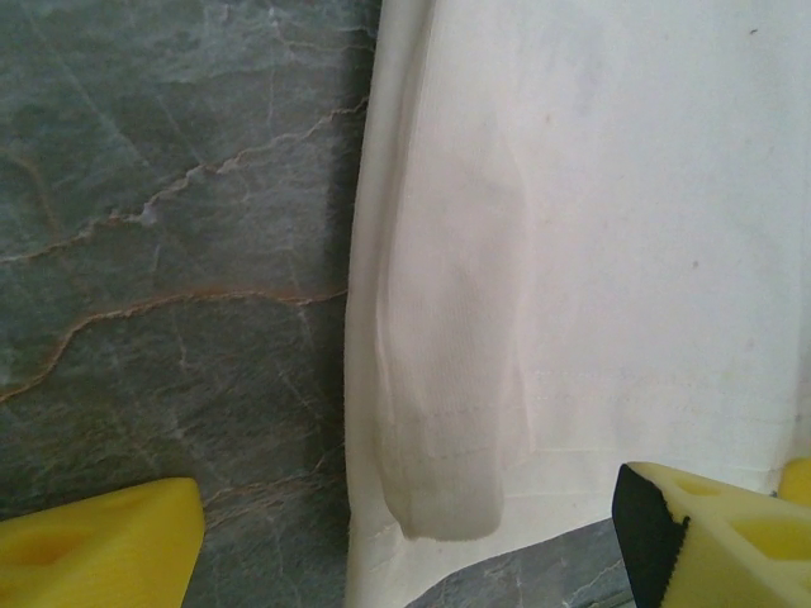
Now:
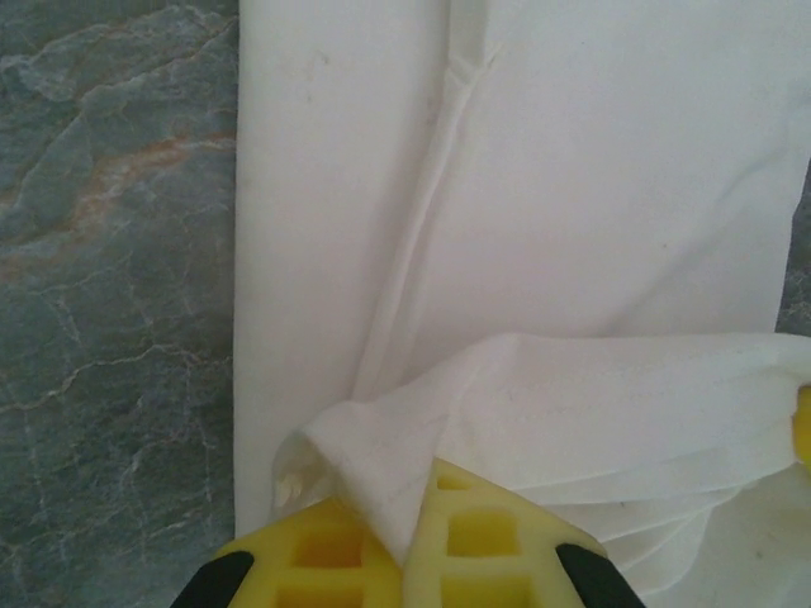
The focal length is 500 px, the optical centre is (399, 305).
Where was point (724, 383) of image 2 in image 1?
out of view
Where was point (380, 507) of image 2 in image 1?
moved
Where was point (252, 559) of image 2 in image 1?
on the gripper
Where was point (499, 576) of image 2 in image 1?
on the gripper
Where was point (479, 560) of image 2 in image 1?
on the gripper
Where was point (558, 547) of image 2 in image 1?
on the gripper
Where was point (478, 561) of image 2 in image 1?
on the gripper
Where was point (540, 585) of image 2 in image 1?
on the gripper
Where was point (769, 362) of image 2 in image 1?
out of view
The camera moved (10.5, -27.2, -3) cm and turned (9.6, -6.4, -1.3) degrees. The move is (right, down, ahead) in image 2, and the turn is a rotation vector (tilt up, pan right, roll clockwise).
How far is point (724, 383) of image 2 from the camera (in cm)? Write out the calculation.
In image 1: out of view, so can't triangulate
Depth by eye ≈ 12.4 cm
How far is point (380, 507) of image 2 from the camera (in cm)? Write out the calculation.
In image 1: it moved, so can't triangulate
Depth by eye ≈ 7.4 cm
